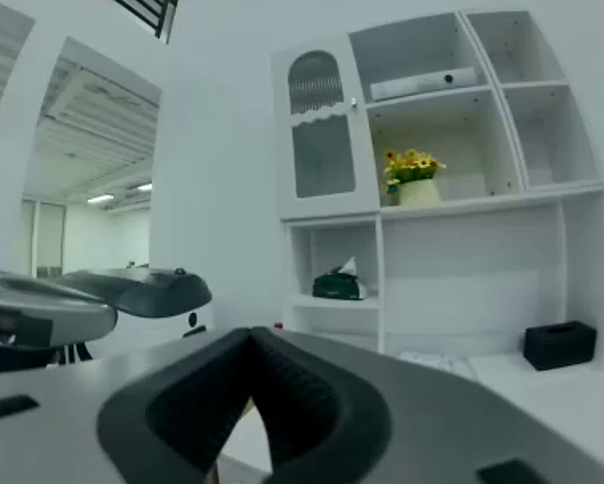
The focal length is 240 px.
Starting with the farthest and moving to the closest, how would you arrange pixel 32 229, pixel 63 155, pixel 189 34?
pixel 32 229, pixel 63 155, pixel 189 34

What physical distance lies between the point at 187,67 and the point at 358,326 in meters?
1.84

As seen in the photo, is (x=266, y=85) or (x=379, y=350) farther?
(x=266, y=85)

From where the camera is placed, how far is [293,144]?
29.00 inches

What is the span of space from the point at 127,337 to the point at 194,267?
1.941 ft

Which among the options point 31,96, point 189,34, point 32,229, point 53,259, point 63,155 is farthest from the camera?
point 53,259

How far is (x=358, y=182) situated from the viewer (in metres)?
0.67

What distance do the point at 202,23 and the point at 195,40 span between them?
17.6cm

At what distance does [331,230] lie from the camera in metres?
0.95

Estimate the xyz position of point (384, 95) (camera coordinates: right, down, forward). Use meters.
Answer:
(0.267, -0.430, 0.655)

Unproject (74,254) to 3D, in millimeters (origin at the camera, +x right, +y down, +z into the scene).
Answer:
(-5291, 496, 4150)

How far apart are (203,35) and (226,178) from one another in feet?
3.83

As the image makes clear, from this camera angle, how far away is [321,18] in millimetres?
940

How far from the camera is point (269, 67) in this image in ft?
3.44

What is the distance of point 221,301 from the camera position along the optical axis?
112.8cm

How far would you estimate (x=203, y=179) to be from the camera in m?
1.18

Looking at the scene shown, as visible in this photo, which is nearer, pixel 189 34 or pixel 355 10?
pixel 355 10

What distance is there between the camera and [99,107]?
5.256 feet

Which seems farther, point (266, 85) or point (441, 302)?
point (266, 85)

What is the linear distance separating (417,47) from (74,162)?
171.16 inches

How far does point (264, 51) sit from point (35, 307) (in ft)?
4.72

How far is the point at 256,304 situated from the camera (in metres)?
1.07

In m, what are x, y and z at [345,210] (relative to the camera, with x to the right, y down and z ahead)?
(0.124, -0.088, 0.684)
